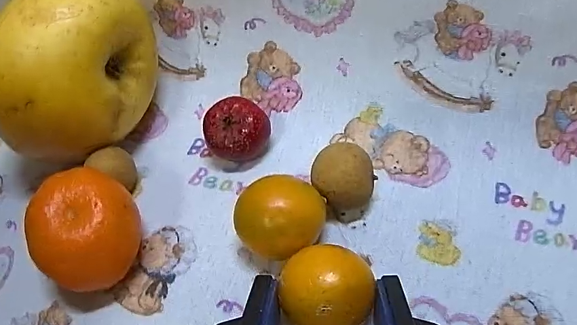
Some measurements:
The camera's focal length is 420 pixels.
Q: With pixel rows counted downward from the top edge, which has the smaller row number, the orange at (83, 223) or the red fruit at (233, 124)?
A: the red fruit
Q: If this photo were rotated 180 degrees, which would then sit nearer the top edge, the red fruit at (233, 124) or the yellow apple?
A: the red fruit
Q: Sweeping the red fruit at (233, 124) farther from the yellow apple: fingers go on which side of the red fruit at (233, 124), right or left, in the camera view?
A: left
Q: If you stuck a marker halfway between the red fruit at (233, 124) and the orange at (83, 223), which side of the marker would the orange at (83, 223) be on, left or right?
A: left
